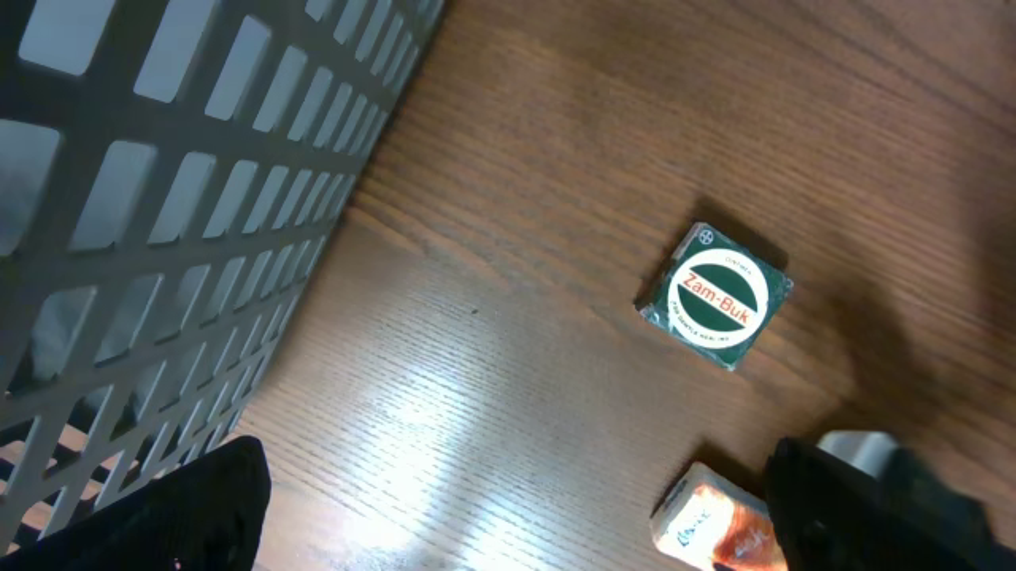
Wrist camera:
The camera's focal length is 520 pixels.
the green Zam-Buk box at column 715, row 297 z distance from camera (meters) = 0.287
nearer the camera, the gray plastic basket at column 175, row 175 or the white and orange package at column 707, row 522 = gray plastic basket
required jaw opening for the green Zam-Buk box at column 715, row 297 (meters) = 0.063
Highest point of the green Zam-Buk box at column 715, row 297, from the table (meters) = 0.027
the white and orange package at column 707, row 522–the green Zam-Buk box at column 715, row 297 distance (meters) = 0.132
